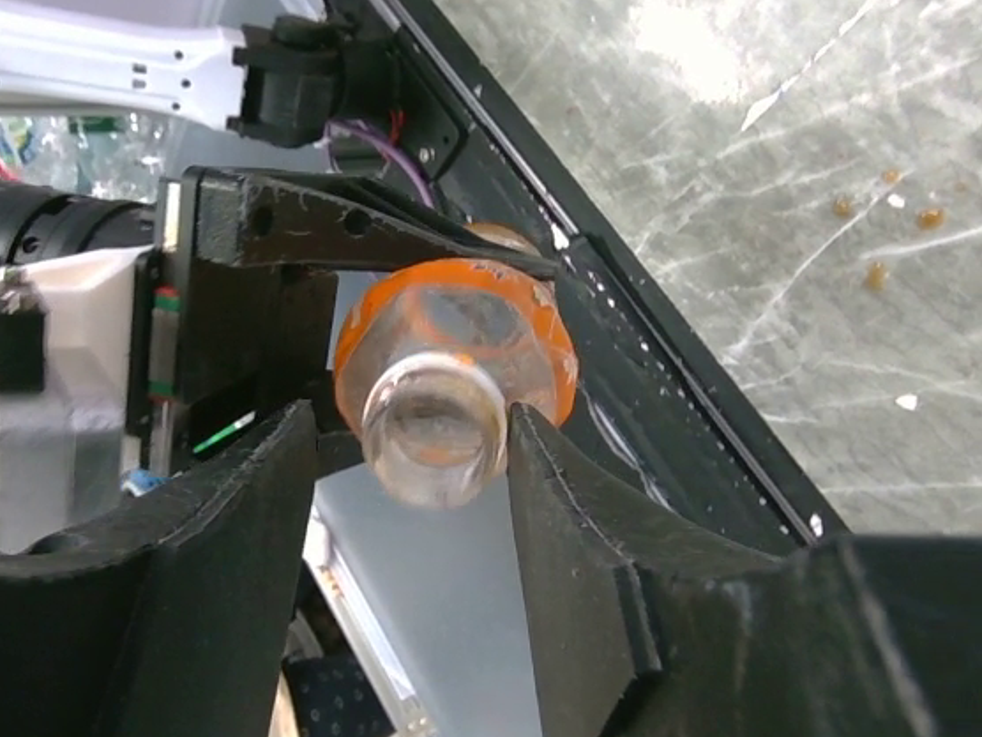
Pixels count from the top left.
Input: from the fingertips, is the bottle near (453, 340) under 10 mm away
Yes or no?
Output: no
